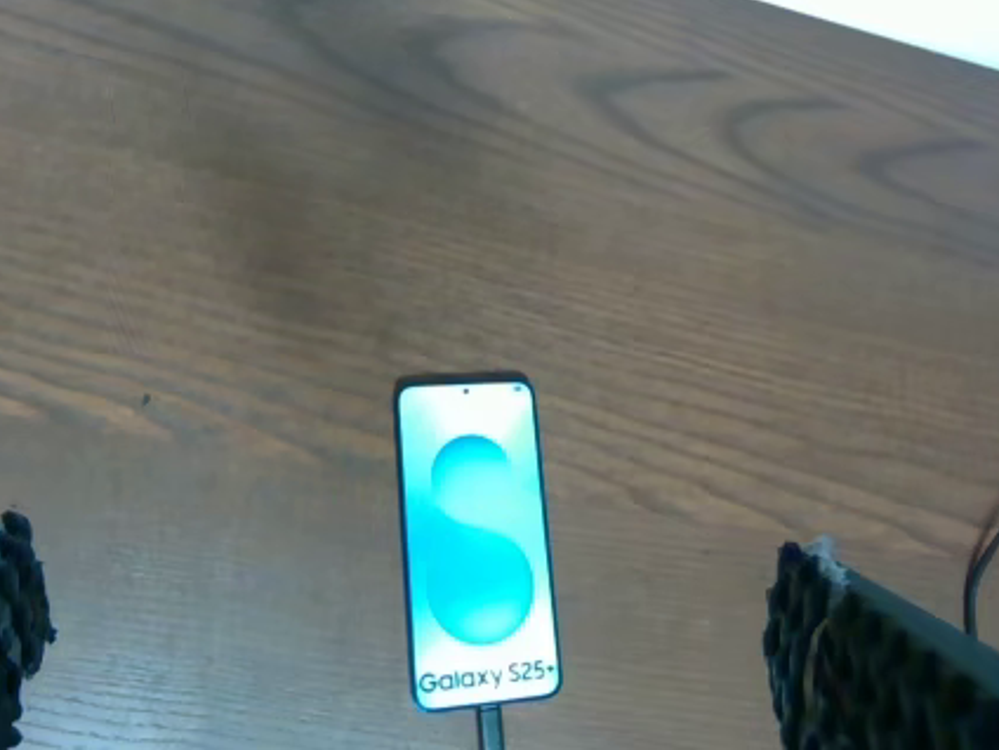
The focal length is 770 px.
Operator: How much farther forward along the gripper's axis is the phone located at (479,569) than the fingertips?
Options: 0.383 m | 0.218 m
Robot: 0.218 m
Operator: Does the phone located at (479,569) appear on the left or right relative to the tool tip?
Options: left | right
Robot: right
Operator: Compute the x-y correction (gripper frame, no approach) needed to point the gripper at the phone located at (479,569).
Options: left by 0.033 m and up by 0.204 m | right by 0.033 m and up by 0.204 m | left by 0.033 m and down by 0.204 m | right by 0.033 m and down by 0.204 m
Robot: right by 0.033 m and down by 0.204 m
